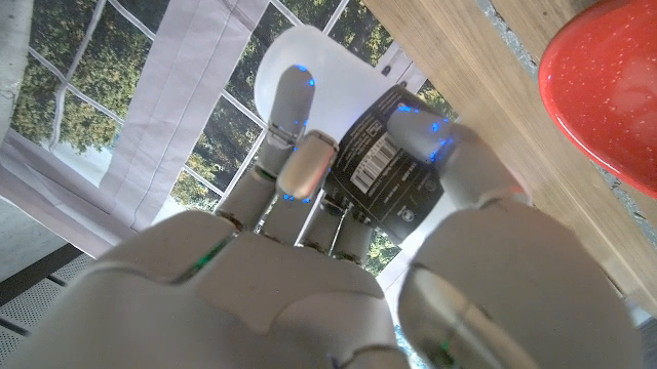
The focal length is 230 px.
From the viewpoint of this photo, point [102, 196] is 0.60 m away.
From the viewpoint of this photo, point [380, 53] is 0.47 m away.
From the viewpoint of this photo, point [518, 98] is 0.30 m away.
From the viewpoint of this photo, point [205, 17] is 0.46 m away.
